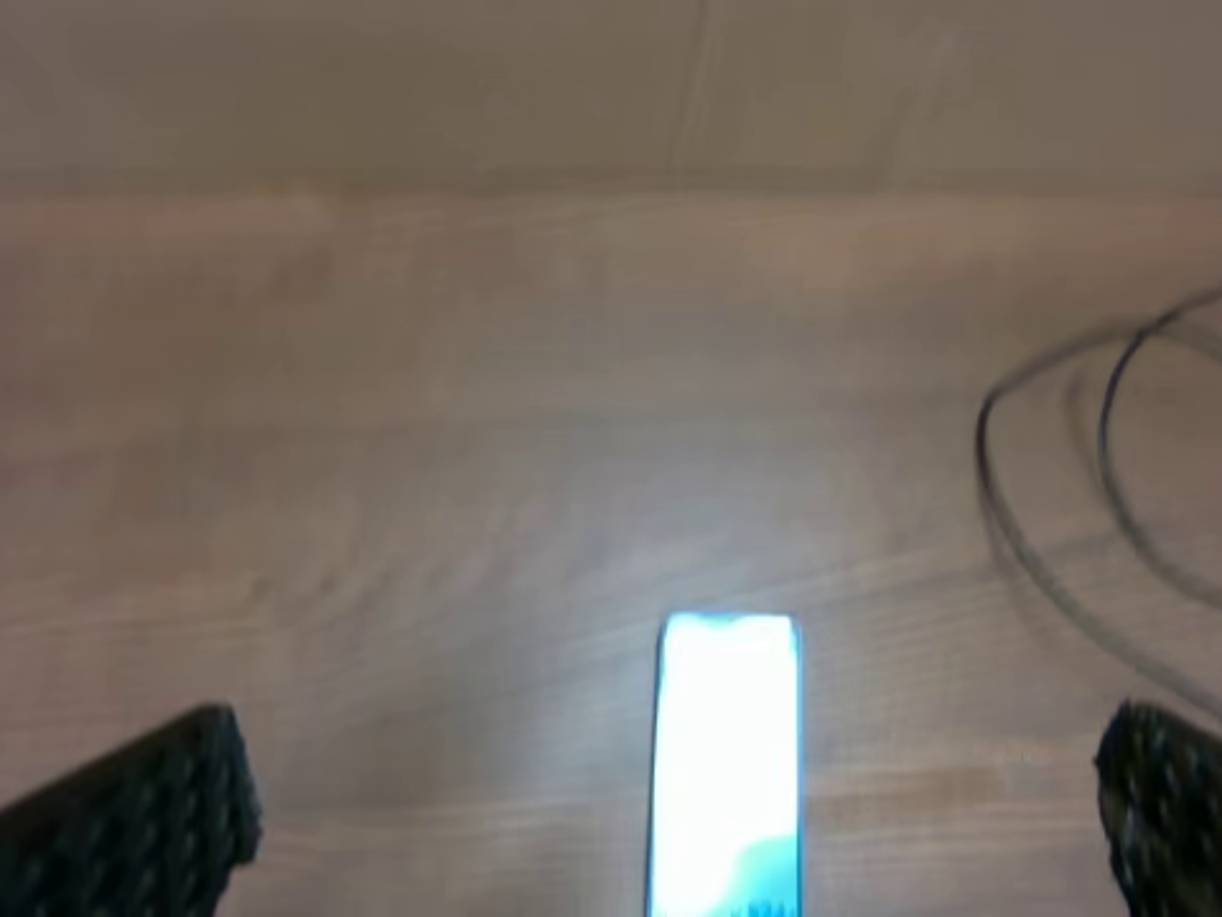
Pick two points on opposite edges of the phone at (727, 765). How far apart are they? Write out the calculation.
Real size ≈ 7.5 cm
Edges: (655, 765), (800, 765)
Size in the image = 800 - 655 = 145 px
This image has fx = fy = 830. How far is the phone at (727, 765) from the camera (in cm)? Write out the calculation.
Distance from the camera = focal length * real size / size in the image = 830 * 7.5 / 145 = 42.9 cm
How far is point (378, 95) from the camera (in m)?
0.479
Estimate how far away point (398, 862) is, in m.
0.394
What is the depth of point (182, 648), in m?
0.417
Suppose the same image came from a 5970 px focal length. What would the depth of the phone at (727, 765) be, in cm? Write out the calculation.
Distance from the camera = focal length * real size / size in the image = 5970 * 7.5 / 145 = 308.8 cm
